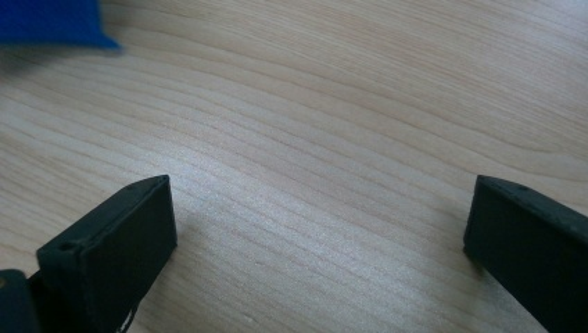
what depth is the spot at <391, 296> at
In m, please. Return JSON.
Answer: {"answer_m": 0.091}
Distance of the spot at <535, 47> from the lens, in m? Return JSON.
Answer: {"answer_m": 0.135}
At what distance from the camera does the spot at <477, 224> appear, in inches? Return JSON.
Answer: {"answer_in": 3.1}
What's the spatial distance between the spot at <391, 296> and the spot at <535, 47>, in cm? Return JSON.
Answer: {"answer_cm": 13.0}
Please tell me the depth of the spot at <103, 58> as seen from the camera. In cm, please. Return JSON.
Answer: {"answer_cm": 13.3}
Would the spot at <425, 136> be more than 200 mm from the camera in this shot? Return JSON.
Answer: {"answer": false}
